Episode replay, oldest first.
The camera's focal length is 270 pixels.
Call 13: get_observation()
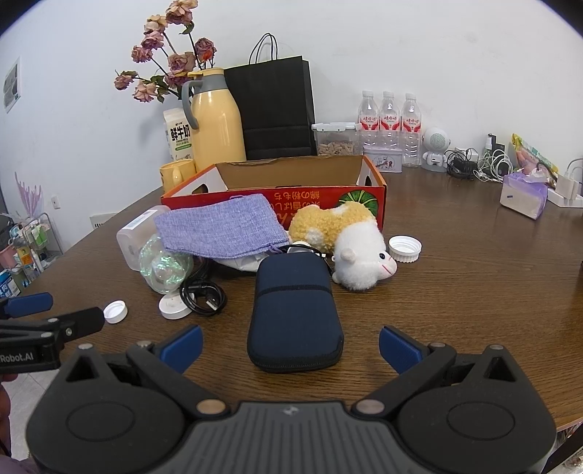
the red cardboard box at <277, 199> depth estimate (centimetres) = 34.9
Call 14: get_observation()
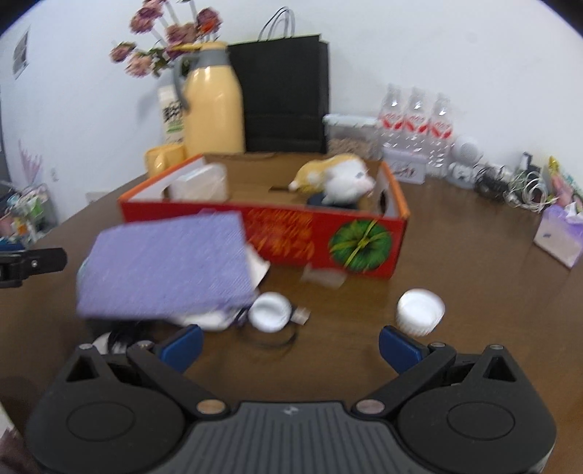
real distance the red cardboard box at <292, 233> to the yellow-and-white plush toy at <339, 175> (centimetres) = 11.0
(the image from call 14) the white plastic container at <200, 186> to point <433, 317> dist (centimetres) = 33.3
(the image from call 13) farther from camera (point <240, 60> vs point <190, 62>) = point <240, 60>
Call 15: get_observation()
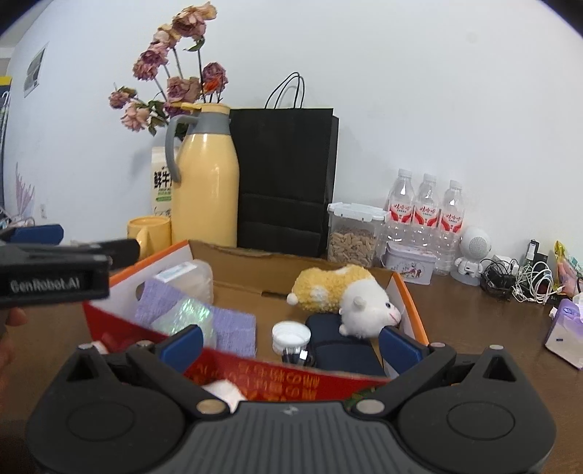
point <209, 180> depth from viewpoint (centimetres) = 46.3
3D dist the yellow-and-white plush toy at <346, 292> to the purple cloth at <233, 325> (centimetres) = 13.0
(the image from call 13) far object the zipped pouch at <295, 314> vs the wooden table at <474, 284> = wooden table
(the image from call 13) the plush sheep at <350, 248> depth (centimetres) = 24.9
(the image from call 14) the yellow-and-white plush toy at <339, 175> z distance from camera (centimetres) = 30.9
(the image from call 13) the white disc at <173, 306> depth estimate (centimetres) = 25.3
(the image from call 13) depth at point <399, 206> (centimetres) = 45.0
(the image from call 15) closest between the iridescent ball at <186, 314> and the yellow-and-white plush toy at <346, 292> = iridescent ball
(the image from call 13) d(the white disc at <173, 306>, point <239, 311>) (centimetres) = 6.9
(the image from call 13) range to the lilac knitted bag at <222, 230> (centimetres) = 29.8
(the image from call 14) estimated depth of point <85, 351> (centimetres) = 7.0
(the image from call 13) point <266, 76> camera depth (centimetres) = 61.0
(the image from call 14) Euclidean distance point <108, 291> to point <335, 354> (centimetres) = 18.1
